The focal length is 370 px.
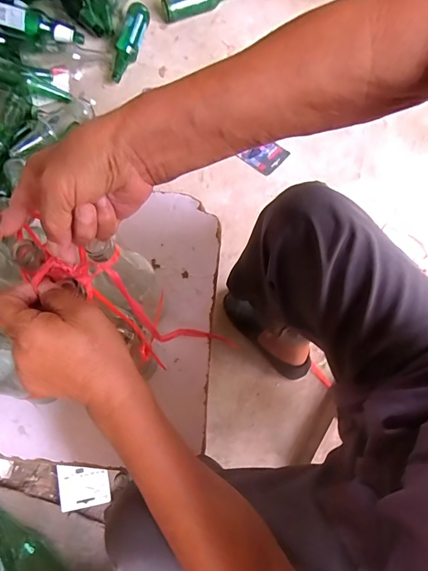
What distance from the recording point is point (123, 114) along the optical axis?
0.280m

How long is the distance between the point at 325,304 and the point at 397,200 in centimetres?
63.0

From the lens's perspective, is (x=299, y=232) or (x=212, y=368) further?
(x=212, y=368)

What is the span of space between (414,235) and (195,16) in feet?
2.846

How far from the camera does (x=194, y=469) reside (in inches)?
11.42

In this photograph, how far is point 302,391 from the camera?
819mm

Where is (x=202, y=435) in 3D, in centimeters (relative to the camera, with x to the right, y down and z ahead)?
(-1.7, 22.3, 51.8)

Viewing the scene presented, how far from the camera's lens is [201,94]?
276mm

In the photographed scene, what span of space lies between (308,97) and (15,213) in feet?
0.857

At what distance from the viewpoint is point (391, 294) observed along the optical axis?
43.8cm

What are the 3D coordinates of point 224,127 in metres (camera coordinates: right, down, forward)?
(0.007, -0.110, 0.289)

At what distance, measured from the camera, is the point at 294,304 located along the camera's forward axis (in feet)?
1.583

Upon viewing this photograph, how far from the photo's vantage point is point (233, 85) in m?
0.274

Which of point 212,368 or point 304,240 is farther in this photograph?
point 212,368

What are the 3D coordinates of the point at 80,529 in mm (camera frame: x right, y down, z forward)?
(-269, 493, 672)

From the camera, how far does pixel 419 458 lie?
0.343 meters

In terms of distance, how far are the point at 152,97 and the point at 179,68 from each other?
1017mm

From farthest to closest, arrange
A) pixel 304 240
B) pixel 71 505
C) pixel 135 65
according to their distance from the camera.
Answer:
1. pixel 135 65
2. pixel 71 505
3. pixel 304 240

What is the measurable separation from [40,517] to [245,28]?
1375mm

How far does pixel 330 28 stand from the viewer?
0.262m

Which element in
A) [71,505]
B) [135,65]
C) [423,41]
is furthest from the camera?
[135,65]

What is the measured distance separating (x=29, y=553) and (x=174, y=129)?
0.769 metres

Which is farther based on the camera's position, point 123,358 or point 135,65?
point 135,65
